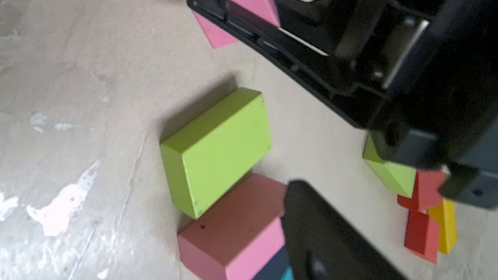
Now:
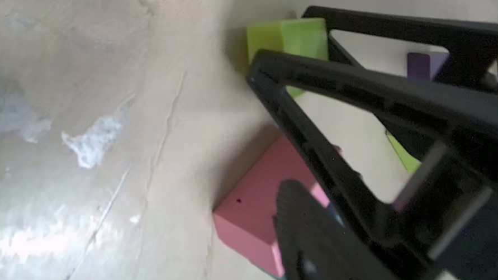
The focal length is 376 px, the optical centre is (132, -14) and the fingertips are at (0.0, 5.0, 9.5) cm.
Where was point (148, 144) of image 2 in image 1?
[112, 205]
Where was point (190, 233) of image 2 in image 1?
out of view
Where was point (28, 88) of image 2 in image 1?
out of view
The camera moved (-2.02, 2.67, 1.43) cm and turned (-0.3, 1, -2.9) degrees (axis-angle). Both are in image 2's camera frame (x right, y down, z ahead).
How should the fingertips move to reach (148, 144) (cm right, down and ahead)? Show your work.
Match in image 1: (112, 205)
Lens distortion: small, but non-square pixels can throw off triangulation
Estimated depth ≈ 13.3 cm
Right of the camera ≈ 0.6 cm
Down from the camera ≈ 5.2 cm
Offset = (right, down, depth) - fingertips = (0.6, 5.2, 13.3) - (0.0, 5.0, 9.5) = (0.6, 0.2, 3.8) cm
Is that point where the fingertips would close? no
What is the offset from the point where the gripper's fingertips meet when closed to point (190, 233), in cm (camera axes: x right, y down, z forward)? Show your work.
Match in image 1: out of view, so can't triangulate
Estimated depth ≈ 14.4 cm
Right of the camera ≈ 2.2 cm
Down from the camera ≈ 8.9 cm
Offset = (right, down, depth) - fingertips = (2.2, 8.9, 14.4) - (0.0, 5.0, 9.5) = (2.2, 3.9, 4.9) cm
Is that point where the fingertips would close? no
